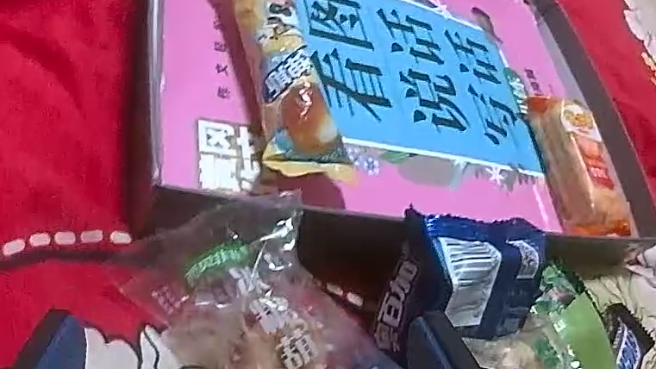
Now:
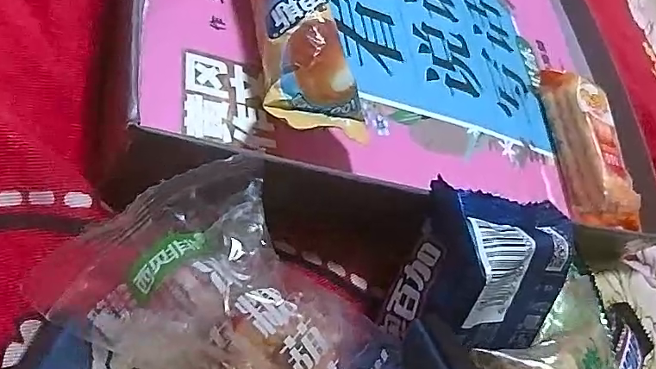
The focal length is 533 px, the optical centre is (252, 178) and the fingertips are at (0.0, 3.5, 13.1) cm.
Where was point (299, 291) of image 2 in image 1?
[307, 306]
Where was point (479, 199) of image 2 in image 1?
[449, 221]
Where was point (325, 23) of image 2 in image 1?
[310, 86]
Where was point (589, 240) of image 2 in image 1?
[577, 249]
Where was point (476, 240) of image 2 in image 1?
[443, 256]
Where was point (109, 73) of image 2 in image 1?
[136, 142]
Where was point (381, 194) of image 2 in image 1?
[368, 224]
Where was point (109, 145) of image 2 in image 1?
[140, 198]
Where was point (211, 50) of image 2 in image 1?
[219, 116]
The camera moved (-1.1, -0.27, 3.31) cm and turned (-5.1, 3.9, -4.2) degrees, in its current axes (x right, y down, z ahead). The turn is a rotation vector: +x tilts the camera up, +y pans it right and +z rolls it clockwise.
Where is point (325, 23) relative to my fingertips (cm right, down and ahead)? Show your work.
In image 1: (310, 86)
Lens distortion: small
Without the rotation = (310, 86) rotated by (5.1, -3.9, 4.2) degrees = (283, 40)
Disparity in x = 283 − 325 = -42 px
Pixels from centre = 283 − 252 = 31 px
Depth = (focal length × move right − pixels from centre × move ahead) ÷ disparity = (533 × (-1.1) − 31 × 3.31) ÷ (-42) = (-586.3 − 102.61) ÷ (-42) = -688.91 ÷ (-42) = 16.4 cm
Right of the camera = (x − centre x) × depth ÷ focal length = (325 − 252) × 16.4 ÷ 533 = 2.2 cm
Down from the camera = (y − centre y) × depth ÷ focal length = (23 − 178) × 16.4 ÷ 533 = -4.8 cm
Offset = (right, down, depth) − fingertips = (2.2, -4.8, 16.4) − (0.0, 3.5, 13.1) = (2.2, -8.3, 3.3) cm
Between the fingers? no
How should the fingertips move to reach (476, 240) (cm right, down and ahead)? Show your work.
In image 1: (443, 256)
Lens distortion: noticeable, but triangulation still works here
Without the rotation = (443, 256) rotated by (5.1, -3.9, 4.2) degrees = (397, 219)
Disparity in x = 397 − 476 = -79 px
Pixels from centre = 397 − 252 = 145 px
Depth = (focal length × move right − pixels from centre × move ahead) ÷ disparity = (533 × (-1.1) − 145 × 3.31) ÷ (-79) = (-586.3 − 479.95) ÷ (-79) = -1066.25 ÷ (-79) = 13.5 cm
Right of the camera ≈ 6.1 cm
Down from the camera ≈ 1.7 cm
Offset = (right, down, depth) − fingertips = (6.1, 1.7, 13.5) − (0.0, 3.5, 13.1) = (6.1, -1.8, 0.4) cm
Between the fingers? no
